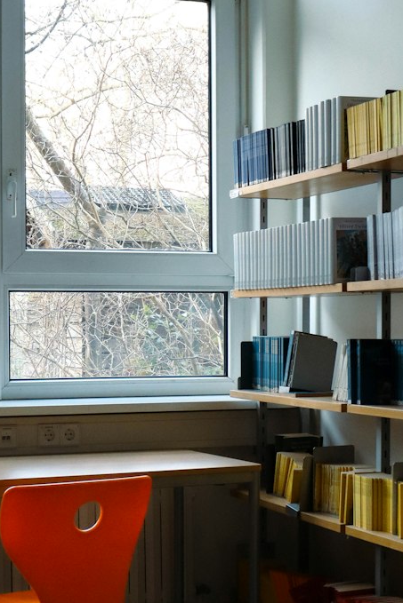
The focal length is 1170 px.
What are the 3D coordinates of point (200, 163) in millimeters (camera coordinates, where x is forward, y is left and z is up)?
(4957, 4, 576)

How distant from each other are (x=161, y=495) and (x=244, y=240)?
1.05 metres

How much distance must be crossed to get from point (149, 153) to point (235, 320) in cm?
78

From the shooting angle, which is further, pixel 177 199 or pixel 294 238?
pixel 177 199

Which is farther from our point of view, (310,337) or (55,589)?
(310,337)

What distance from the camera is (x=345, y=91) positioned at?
4.42 meters

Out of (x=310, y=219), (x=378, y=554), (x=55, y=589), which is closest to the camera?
(x=55, y=589)

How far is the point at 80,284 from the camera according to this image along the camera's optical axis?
4.70 meters

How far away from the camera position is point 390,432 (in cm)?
399

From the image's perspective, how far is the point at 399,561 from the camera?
400 cm

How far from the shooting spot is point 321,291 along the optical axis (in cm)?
388

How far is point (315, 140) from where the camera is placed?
392cm

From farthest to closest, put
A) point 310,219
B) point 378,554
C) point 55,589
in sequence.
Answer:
point 310,219, point 378,554, point 55,589

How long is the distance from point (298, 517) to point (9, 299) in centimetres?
146

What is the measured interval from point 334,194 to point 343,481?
3.80 ft

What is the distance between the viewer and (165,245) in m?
4.87

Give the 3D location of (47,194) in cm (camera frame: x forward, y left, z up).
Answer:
(468, 61, 43)

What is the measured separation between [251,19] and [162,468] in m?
2.13

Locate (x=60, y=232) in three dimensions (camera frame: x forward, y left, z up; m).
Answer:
(4.70, 0.56, 0.28)

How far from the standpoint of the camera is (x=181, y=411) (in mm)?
4563

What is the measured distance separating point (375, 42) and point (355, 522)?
1688mm

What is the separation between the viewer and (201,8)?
499 cm
